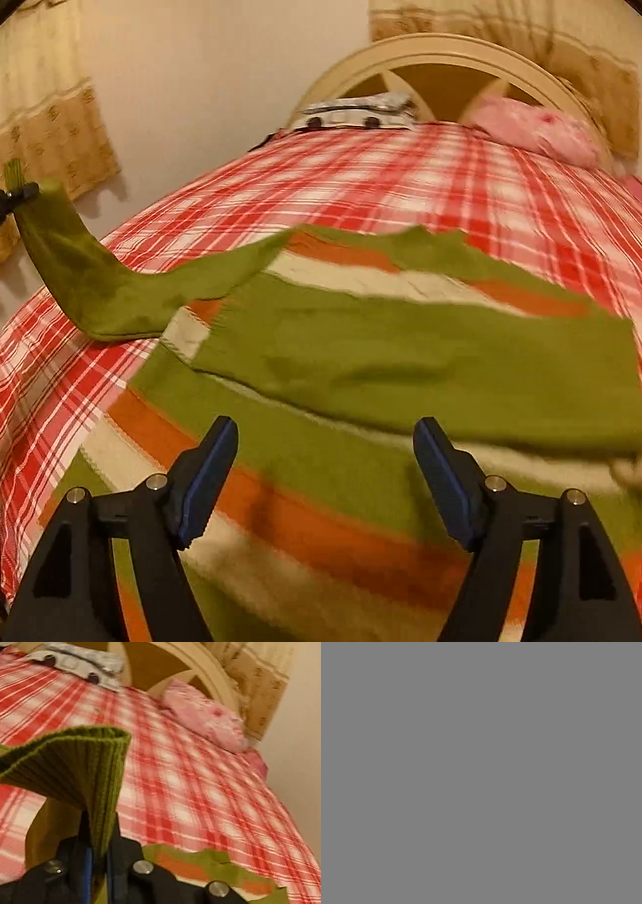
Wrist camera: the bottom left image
The camera's distance to the pink pillow at (207, 716) comes out to 1.47 m.
The camera's distance to the white printed cloth at (79, 664) comes out to 1.27 m.
The camera's distance to the spot at (215, 689) comes out to 1.78 m.
The camera's distance to the spot at (8, 838) comes out to 0.27 m.
The camera's distance to the spot at (186, 866) comes out to 0.41 m.
